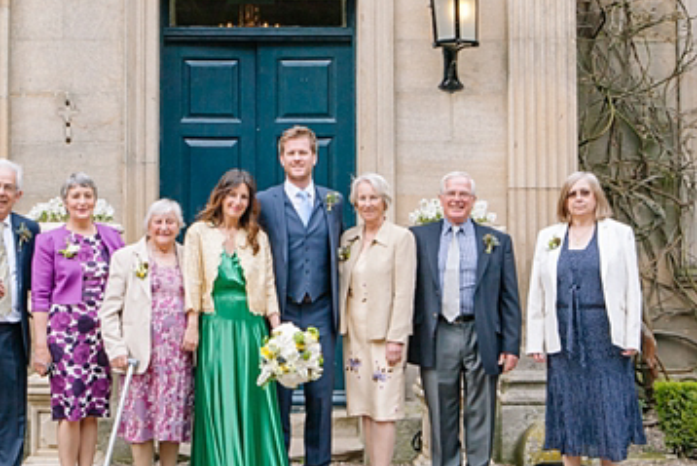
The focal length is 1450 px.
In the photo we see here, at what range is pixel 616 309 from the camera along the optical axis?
6776 millimetres

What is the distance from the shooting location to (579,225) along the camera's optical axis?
6.93 meters

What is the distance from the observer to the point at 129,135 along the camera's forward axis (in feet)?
27.0

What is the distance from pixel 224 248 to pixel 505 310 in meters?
1.40

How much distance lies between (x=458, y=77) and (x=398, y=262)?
185cm

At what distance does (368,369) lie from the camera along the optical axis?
270 inches

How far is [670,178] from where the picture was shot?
388 inches

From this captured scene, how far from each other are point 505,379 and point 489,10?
6.91 ft

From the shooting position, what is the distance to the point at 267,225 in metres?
6.84

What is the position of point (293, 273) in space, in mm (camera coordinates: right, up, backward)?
(-263, -193, -6847)

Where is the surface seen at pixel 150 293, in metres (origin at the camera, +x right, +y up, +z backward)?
(-0.92, -0.28, -6.71)

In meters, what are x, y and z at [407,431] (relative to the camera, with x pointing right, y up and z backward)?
(0.33, -1.13, -8.36)

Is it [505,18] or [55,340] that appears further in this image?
[505,18]

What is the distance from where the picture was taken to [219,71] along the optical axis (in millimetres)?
8666

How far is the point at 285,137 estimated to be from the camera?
6952mm

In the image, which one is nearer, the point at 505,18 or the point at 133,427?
the point at 133,427

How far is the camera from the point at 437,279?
22.9 feet

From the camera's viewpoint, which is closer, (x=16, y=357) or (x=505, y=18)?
(x=16, y=357)

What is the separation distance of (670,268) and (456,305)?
11.1 ft

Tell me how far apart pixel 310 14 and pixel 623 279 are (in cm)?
293

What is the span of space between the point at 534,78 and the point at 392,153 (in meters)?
0.91
